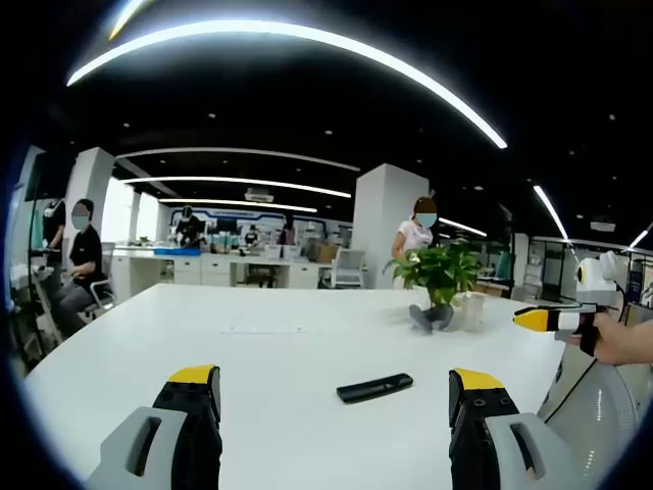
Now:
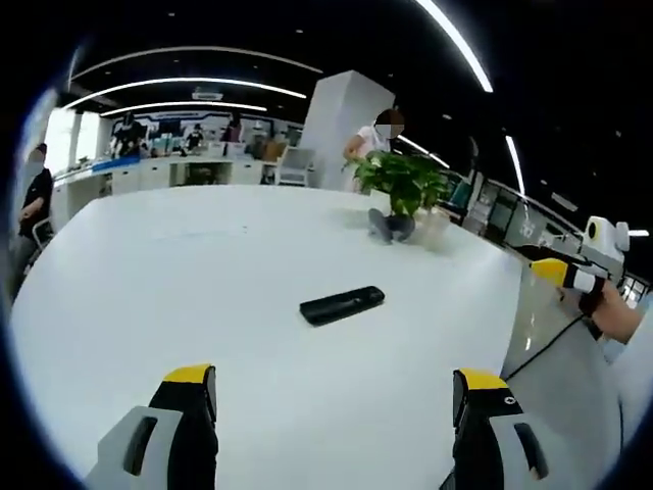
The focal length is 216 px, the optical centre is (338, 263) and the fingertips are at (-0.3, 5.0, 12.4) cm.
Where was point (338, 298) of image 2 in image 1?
[371, 383]
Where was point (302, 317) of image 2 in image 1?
[338, 398]
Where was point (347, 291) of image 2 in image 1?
[380, 378]
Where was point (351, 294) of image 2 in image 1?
[383, 380]
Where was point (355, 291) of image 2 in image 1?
[387, 378]
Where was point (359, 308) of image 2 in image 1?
[389, 391]
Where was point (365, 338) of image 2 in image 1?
[390, 414]
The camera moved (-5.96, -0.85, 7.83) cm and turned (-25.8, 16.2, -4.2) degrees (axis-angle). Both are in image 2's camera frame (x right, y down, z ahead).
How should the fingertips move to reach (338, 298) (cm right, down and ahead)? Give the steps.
Match in image 1: (371, 383)
Lens distortion: too large to triangulate
Depth by eye ≈ 32.7 cm
Right of the camera = (x − centre x) × depth / focal length = (338 − 338) × 32.7 / 216 = 0.0 cm
Down from the camera = (y − centre y) × depth / focal length = (298 − 263) × 32.7 / 216 = 5.3 cm
Offset = (right, down, depth) − fingertips = (0.0, 5.3, 32.7) − (-0.3, 5.0, 12.4) = (0.3, 0.3, 20.3) cm
Between the fingers? no
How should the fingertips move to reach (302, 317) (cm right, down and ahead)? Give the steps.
Match in image 1: (338, 398)
Lens distortion: too large to triangulate
Depth by eye ≈ 28.9 cm
Right of the camera ≈ -4.9 cm
Down from the camera ≈ 7.4 cm
Offset = (right, down, depth) − fingertips = (-4.9, 7.4, 28.9) − (-0.3, 5.0, 12.4) = (-4.6, 2.4, 16.5) cm
Between the fingers? no
